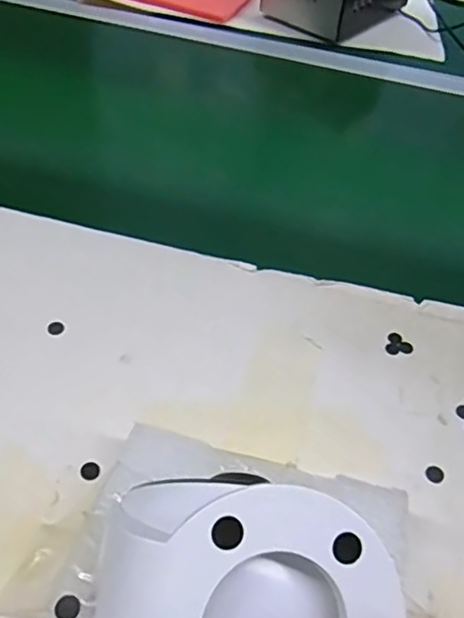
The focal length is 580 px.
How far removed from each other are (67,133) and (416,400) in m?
0.885

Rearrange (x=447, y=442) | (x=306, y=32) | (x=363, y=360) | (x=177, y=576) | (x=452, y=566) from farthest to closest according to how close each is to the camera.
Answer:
(x=306, y=32)
(x=363, y=360)
(x=447, y=442)
(x=452, y=566)
(x=177, y=576)

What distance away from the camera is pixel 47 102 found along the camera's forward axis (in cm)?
100.2

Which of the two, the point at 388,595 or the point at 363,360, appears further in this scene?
the point at 363,360

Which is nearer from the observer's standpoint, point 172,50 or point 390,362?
point 390,362

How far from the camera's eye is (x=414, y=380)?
38.8 centimetres

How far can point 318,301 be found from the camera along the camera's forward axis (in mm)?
424

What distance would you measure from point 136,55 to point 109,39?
70 mm

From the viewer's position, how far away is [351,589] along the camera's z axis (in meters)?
0.187

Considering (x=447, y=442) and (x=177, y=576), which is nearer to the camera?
(x=177, y=576)

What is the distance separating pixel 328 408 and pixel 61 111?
0.858 m

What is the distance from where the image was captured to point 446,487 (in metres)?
0.338

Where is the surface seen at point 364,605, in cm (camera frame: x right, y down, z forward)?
(4.2, 9.5, 18.7)

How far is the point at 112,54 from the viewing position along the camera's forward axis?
1013mm

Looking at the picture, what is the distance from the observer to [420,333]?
413 millimetres

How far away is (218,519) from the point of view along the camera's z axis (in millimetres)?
182

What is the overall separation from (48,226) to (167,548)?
0.327 metres

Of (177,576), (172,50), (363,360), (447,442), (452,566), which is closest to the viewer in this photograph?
(177,576)

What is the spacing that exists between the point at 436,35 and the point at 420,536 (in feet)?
2.265

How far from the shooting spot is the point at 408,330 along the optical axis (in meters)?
0.415

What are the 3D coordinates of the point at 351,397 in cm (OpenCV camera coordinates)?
(7.7, 5.7, 37.4)

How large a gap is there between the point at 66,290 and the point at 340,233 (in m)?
1.100

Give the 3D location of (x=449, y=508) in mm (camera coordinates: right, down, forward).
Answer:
(123, 113, 330)
